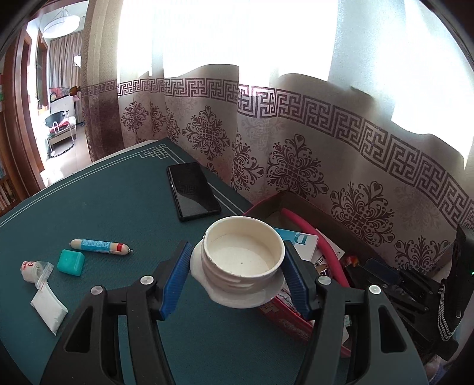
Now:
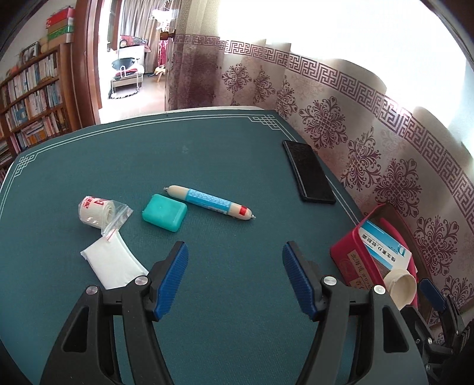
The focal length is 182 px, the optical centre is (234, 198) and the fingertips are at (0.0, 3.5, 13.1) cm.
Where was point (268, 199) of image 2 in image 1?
[147, 230]
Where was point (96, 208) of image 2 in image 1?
[29, 269]
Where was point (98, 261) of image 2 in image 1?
[40, 307]
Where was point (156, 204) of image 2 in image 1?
[64, 257]
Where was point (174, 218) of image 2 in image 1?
[74, 265]
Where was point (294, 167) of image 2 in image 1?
[174, 191]
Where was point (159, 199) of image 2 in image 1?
[65, 253]
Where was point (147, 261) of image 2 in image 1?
[67, 303]
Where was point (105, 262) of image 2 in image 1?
[43, 308]
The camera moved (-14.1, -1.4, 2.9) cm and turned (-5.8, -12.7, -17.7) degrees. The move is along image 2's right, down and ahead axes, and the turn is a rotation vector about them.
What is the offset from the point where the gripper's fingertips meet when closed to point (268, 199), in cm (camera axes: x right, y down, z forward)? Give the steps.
In image 1: (147, 230)
Lens distortion: too large to triangulate
Estimated depth ≈ 27.8 cm
Right of the camera ≈ 5.3 cm
Down from the camera ≈ 0.3 cm
From the fingertips = (right, down, depth) - fingertips = (5.3, 0.3, 27.8) - (0.0, 3.5, 13.1) = (5.3, -3.2, 14.7) cm
Would closing now pinch that exact spot? no
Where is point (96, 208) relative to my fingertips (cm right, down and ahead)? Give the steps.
In image 1: (29, 269)
Lens distortion: too large to triangulate
Estimated depth ≈ 16.8 cm
Right of the camera ≈ -16.1 cm
Down from the camera ≈ 1.3 cm
From the fingertips = (right, down, depth) - fingertips = (-16.1, 1.3, 16.8) - (0.0, 3.5, 13.1) = (-16.1, -2.2, 3.7) cm
Would closing now pinch that exact spot? no
